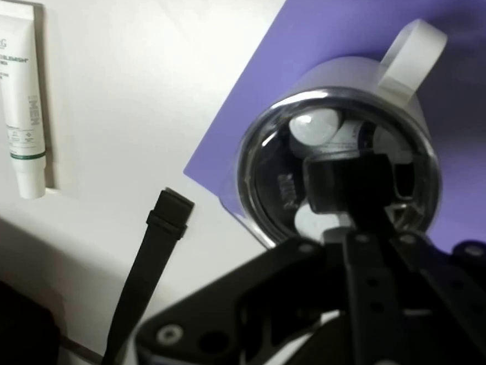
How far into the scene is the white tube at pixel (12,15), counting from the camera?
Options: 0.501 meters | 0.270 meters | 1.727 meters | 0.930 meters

0.270 meters

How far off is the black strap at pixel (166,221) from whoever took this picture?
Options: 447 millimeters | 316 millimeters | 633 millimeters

316 millimeters

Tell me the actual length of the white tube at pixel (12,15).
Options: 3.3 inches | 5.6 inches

5.6 inches

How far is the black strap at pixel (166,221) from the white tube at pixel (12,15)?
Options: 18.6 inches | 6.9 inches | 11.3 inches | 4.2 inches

6.9 inches

